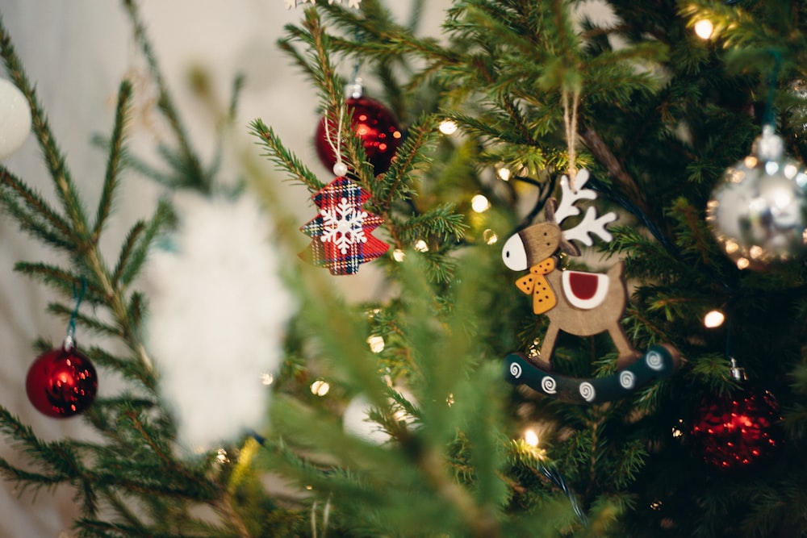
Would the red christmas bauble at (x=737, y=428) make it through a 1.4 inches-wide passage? No
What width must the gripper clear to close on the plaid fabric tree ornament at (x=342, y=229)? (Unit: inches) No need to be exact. ~2 inches
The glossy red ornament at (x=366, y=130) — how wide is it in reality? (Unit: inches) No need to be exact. ~2 inches
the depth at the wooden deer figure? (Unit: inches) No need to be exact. ~18 inches
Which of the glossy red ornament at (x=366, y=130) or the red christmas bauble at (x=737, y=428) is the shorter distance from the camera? The red christmas bauble
